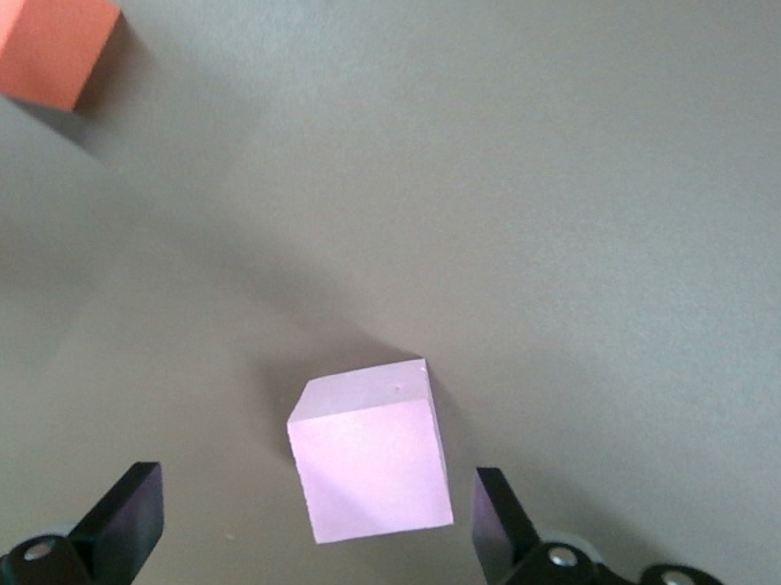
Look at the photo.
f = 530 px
Could a parallel gripper set to 1.1 inches close around the pink block?
No.

What's the z-distance of the pink block from the camera?
The camera is separated from the pink block by 8.9 inches.

